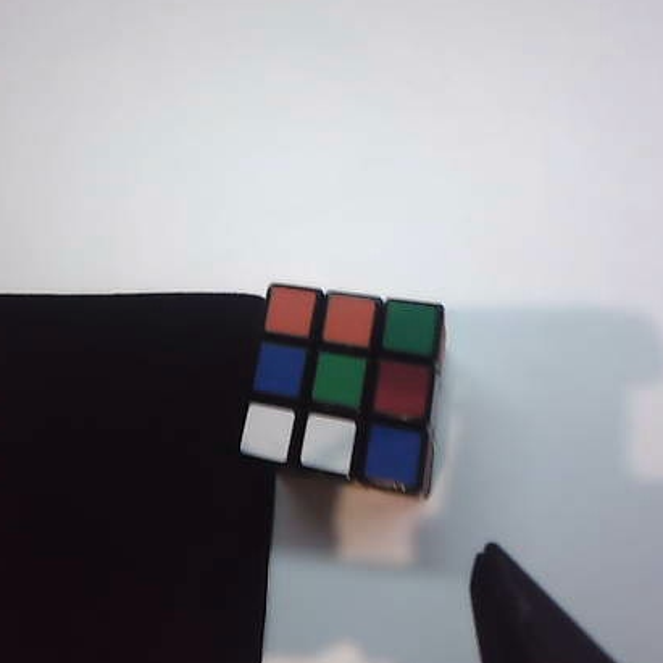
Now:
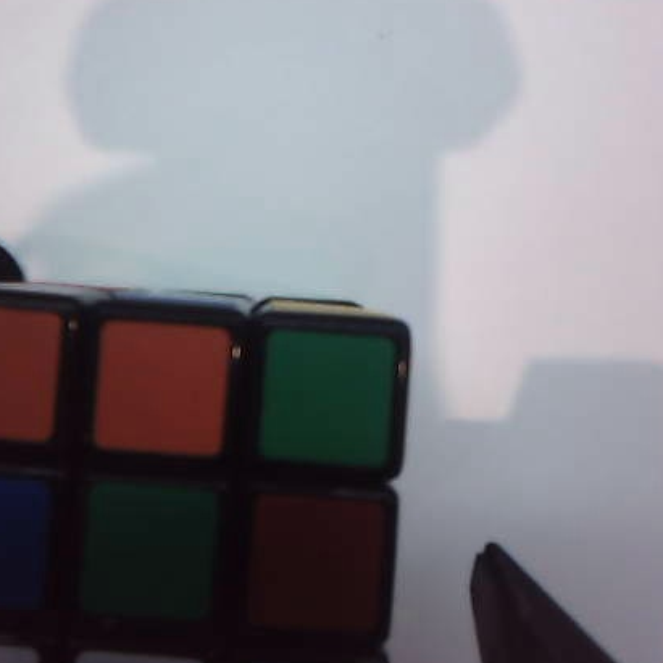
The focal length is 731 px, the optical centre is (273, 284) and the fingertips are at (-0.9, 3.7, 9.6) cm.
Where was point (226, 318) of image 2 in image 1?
[373, 298]
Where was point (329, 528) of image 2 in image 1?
[407, 377]
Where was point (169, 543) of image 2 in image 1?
[346, 377]
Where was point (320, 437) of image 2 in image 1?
[406, 343]
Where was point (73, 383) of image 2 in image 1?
[317, 317]
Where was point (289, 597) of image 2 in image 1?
[390, 401]
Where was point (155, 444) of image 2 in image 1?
[345, 341]
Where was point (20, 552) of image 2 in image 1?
[292, 375]
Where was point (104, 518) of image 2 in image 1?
[323, 366]
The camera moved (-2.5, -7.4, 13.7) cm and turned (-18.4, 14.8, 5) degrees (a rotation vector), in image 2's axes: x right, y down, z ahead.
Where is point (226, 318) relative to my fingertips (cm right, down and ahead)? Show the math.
Match in image 1: (373, 298)
Lens distortion: small
Without the rotation = (373, 298) rotated by (18.4, -14.8, -5) degrees = (172, 55)
Disparity in y = 55 - 318 = -263 px
Pixels from centre = 55 - 284 = -229 px
Depth = (focal length · move down - pixels from centre · move ahead) / disparity = (731 · (-7.4) - (-229) · 13.7) / (-263) = (-5409.4 - (-3137.3)) / (-263) = -2272.1 / (-263) = 8.6 cm
Right of the camera = (x - centre x) · depth / focal length = (226 - 273) · 8.6 / 731 = -0.6 cm
Down from the camera = (y - centre y) · depth / focal length = (318 - 284) · 8.6 / 731 = 0.4 cm
Offset = (right, down, depth) - fingertips = (-0.6, 0.4, 8.6) - (-0.9, 3.7, 9.6) = (0.3, -3.3, -1.0) cm
Would the fingertips close on that exact spot? no
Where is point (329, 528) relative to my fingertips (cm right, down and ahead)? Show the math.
Match in image 1: (407, 377)
Lens distortion: small
Without the rotation = (407, 377) rotated by (18.4, -14.8, -5) degrees = (213, 135)
Disparity in y = 135 - 528 = -393 px
Pixels from centre = 135 - 284 = -149 px
Depth = (focal length · move down - pixels from centre · move ahead) / disparity = (731 · (-7.4) - (-149) · 13.7) / (-393) = (-5409.4 - (-2041.3)) / (-393) = -3368.1 / (-393) = 8.6 cm
Right of the camera = (x - centre x) · depth / focal length = (329 - 273) · 8.6 / 731 = 0.7 cm
Down from the camera = (y - centre y) · depth / focal length = (528 - 284) · 8.6 / 731 = 2.9 cm
Offset = (right, down, depth) - fingertips = (0.7, 2.9, 8.6) - (-0.9, 3.7, 9.6) = (1.6, -0.8, -1.0) cm
Would the fingertips close on that exact spot? maybe
